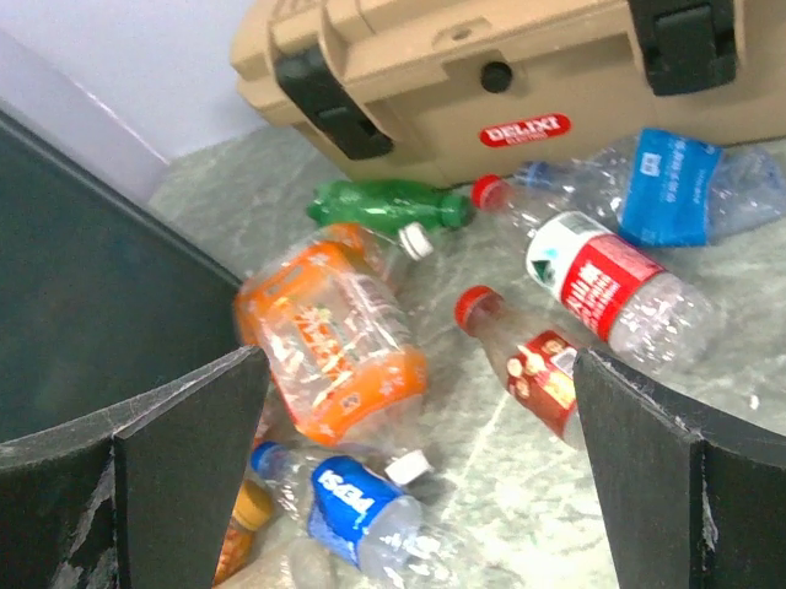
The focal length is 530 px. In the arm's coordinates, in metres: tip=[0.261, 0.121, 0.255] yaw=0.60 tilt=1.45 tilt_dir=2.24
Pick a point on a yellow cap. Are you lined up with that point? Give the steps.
Yellow cap: at (252, 512)
Spot straight below the gripper: (623, 507)
Error right in the picture ≈ -0.287 m
Error up in the picture ≈ 0.015 m
Picture right, in the arm's axes = (cos(yaw), sin(yaw)) = (cos(0.60), sin(0.60)) = (0.825, 0.565)
Picture up, in the arm's axes = (-sin(yaw), cos(yaw)) = (-0.565, 0.825)
Move = error right × picture right + error up × picture up = -0.287 × (0.825, 0.565) + 0.015 × (-0.565, 0.825) = (-0.245, -0.150) m
New position = tip + move = (0.261, 0.121) + (-0.245, -0.150) = (0.016, -0.029) m
Distance to move = √((-0.245)² + (-0.150)²) = 0.287 m
Lined up (within 0.02 m)? 0.287 ≥ 0.02, so no
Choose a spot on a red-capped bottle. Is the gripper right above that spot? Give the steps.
Red-capped bottle: at (529, 350)
Spot straight below the gripper: (623, 507)
Error right in the picture ≈ -0.032 m
Error up in the picture ≈ 0.093 m
Picture right, in the arm's axes = (cos(yaw), sin(yaw)) = (cos(0.60), sin(0.60)) = (0.825, 0.565)
Picture up, in the arm's axes = (-sin(yaw), cos(yaw)) = (-0.565, 0.825)
Move = error right × picture right + error up × picture up = -0.032 × (0.825, 0.565) + 0.093 × (-0.565, 0.825) = (-0.079, 0.059) m
New position = tip + move = (0.261, 0.121) + (-0.079, 0.059) = (0.182, 0.180) m
Distance to move = √((-0.079)² + 0.059²) = 0.099 m
Lined up (within 0.02 m)? 0.099 ≥ 0.02, so no
